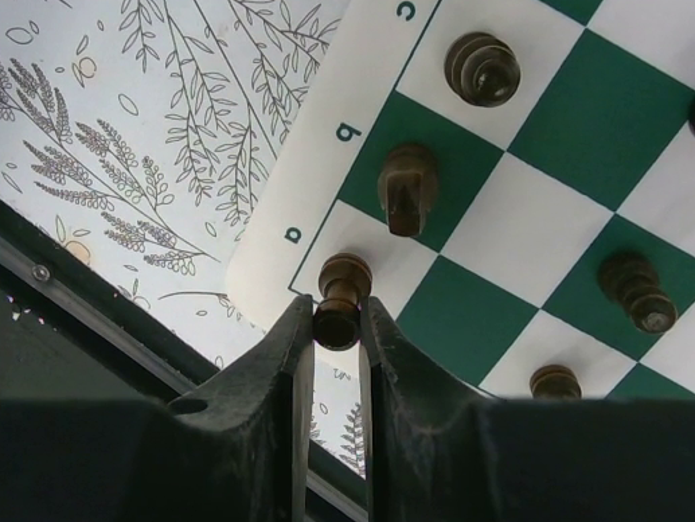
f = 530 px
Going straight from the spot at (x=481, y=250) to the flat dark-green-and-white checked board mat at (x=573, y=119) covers 4.6 centimeters.
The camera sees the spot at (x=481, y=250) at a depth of 16.4 centimeters.
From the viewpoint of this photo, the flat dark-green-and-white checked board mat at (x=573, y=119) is 14.4 centimeters away.
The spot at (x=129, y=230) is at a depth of 18.2 centimeters.
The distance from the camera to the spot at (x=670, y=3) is 12.9 centimeters.
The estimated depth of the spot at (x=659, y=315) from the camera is 13.5 centimeters.
